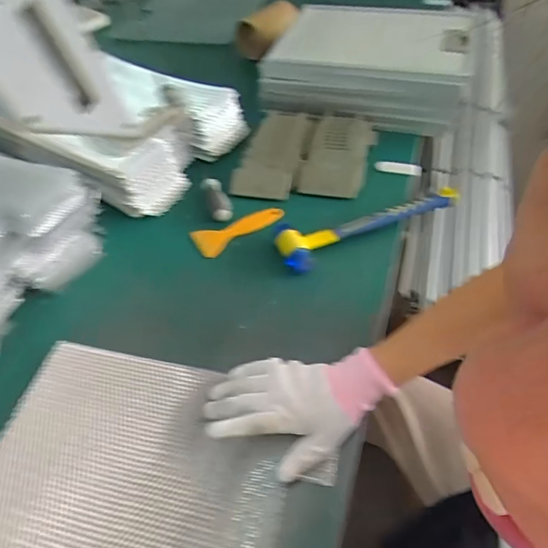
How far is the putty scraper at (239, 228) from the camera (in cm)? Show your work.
Endpoints: (192, 241), (284, 212)
Physical size ~ 13.7 cm
Apparent size = sqrt((284 - 192)**2 + (241 - 212)**2) = 96 px
Focal length ~ 450 px
Depth = focal length * physical size / apparent size = 450 * 13.7 / 96 = 64.2 cm
